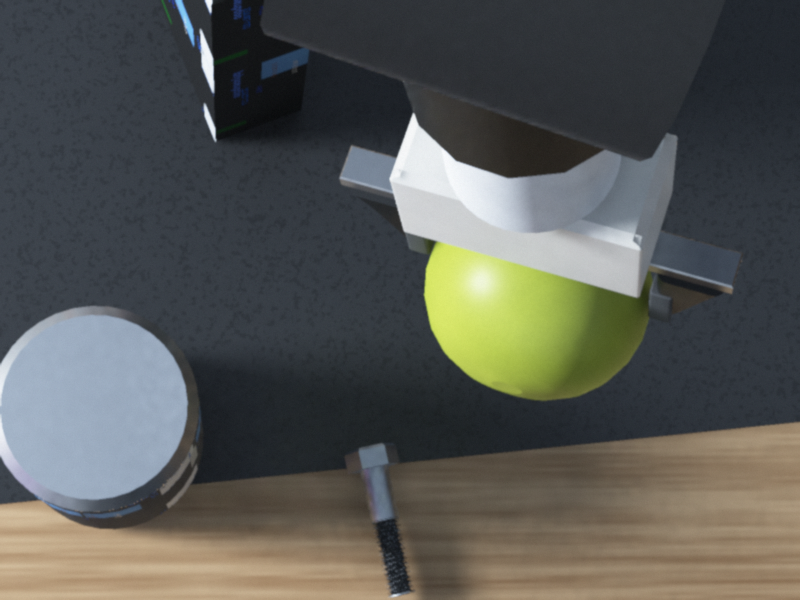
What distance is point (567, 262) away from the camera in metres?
0.55

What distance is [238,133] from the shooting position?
2.685ft

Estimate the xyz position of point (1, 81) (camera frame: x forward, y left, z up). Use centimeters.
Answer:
(81.3, 16.9, 9.2)

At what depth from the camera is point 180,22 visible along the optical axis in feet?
2.52

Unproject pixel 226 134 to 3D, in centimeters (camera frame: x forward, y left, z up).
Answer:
(81.2, 7.3, 7.0)

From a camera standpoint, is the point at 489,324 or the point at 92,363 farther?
the point at 92,363

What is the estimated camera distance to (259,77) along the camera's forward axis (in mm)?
749

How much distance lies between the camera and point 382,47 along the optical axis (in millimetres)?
391

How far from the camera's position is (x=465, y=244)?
22.08 inches

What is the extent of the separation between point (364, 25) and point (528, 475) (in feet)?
1.45

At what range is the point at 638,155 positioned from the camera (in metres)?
0.40

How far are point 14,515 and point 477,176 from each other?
1.194 feet

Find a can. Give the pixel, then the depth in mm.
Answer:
(100,417), 682 mm

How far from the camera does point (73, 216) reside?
0.81 metres

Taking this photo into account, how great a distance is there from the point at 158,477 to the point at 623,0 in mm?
358

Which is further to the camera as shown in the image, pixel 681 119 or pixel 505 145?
pixel 681 119

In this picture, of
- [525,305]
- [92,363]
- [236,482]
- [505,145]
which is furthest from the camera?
[236,482]

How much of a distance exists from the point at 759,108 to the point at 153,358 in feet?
1.01
